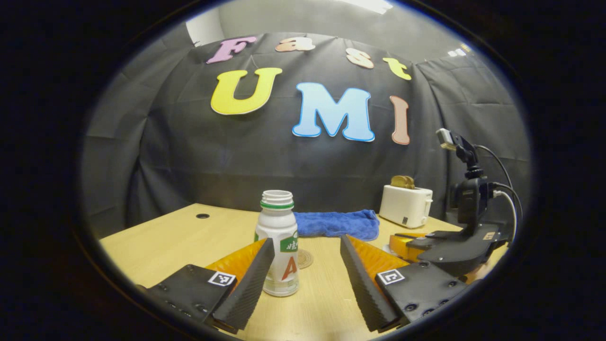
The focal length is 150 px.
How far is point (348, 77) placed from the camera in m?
0.562

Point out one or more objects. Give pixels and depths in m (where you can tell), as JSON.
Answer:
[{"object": "round cork coaster", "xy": [305, 259], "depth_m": 0.295}, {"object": "wooden table", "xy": [161, 241]}, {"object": "uncapped white water bottle", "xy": [279, 244]}]

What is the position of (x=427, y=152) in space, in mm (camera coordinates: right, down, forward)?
(701, -128, 618)

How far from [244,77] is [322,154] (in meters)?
0.575

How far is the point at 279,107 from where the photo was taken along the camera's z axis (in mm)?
559

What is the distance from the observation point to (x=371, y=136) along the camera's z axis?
59.4 cm

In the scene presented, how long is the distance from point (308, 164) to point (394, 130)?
0.466 meters

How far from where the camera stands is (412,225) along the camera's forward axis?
0.404 meters

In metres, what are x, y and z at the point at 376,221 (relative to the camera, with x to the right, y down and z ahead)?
(0.269, 0.204, 0.470)

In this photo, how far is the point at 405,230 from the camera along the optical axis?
414 mm

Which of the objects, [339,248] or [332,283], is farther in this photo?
[339,248]

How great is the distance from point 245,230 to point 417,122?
1.004 m

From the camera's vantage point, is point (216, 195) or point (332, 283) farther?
point (216, 195)

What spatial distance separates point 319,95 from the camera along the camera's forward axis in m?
0.560

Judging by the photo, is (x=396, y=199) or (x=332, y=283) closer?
(x=332, y=283)

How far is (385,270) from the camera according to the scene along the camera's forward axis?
68 millimetres

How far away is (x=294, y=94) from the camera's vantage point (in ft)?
1.828

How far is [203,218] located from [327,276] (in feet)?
1.629
